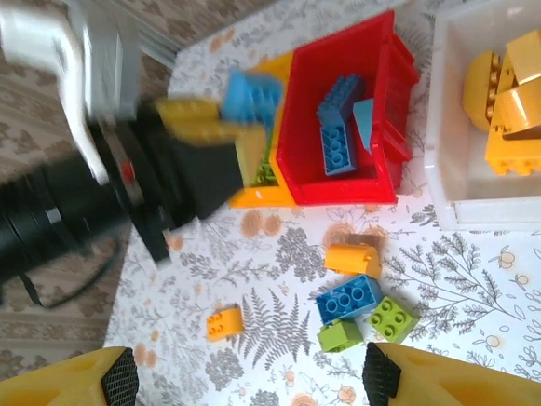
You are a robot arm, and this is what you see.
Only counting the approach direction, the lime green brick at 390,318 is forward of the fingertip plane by 19.5 centimetres.
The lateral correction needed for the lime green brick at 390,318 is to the right.
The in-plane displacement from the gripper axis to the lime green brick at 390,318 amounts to 13.4 centimetres right and 15.0 centimetres down.
